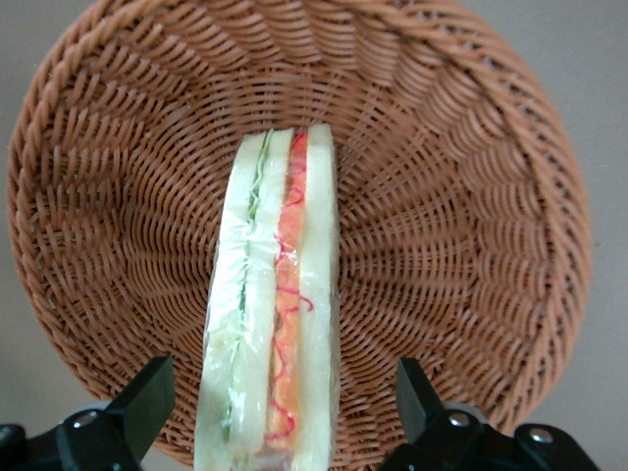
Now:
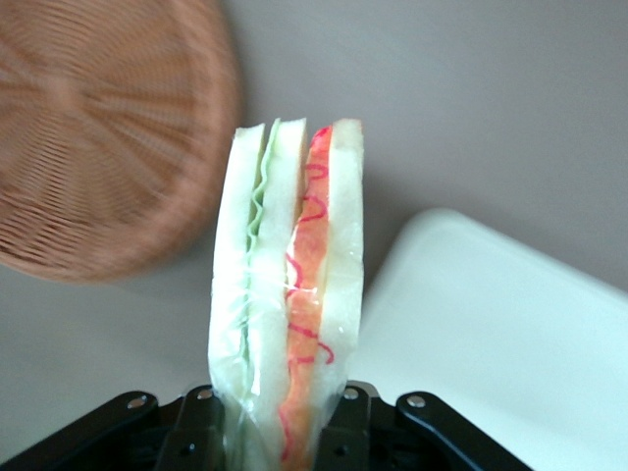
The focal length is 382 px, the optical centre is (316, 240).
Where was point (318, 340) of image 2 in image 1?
moved
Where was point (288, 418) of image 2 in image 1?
moved
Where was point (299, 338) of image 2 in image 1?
moved
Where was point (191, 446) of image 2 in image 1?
on the gripper
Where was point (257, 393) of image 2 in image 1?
moved
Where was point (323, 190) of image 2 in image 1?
moved
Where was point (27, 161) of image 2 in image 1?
[194, 305]
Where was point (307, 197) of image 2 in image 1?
moved
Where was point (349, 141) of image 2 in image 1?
moved
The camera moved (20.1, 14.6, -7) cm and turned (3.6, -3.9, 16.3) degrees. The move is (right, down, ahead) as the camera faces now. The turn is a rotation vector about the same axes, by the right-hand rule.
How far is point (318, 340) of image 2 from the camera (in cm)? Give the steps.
In image 1: it moved, so can't triangulate
Depth by eye ≈ 10.4 cm
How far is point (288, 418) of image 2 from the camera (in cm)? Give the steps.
In image 1: it moved, so can't triangulate
Depth by eye ≈ 10.0 cm
